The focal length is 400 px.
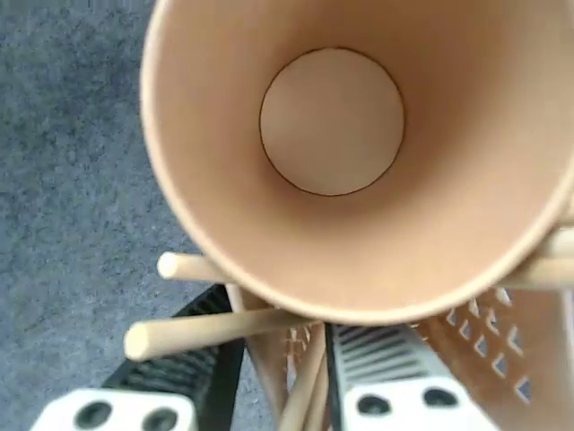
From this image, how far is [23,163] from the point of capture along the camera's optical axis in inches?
8.13

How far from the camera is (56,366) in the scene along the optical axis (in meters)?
0.24

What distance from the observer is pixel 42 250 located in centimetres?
22.0

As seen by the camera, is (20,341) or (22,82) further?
(20,341)

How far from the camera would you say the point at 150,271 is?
219 millimetres

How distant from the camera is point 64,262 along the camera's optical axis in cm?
22.1

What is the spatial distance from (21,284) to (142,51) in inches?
5.73

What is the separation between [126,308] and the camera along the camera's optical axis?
227 millimetres

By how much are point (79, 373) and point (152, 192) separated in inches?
4.93

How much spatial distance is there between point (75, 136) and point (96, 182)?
0.02 meters

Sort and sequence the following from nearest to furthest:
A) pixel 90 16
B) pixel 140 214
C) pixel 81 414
pixel 81 414 < pixel 90 16 < pixel 140 214

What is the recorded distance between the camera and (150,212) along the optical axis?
0.21 metres

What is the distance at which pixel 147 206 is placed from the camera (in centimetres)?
20.8

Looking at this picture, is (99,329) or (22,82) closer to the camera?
(22,82)

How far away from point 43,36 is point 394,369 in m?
0.20

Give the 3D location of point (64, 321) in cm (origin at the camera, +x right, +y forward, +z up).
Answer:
(-12.7, 23.3, -6.1)

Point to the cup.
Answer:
[331,136]

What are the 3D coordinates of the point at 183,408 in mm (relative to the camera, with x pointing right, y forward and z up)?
(-18, 73, -34)
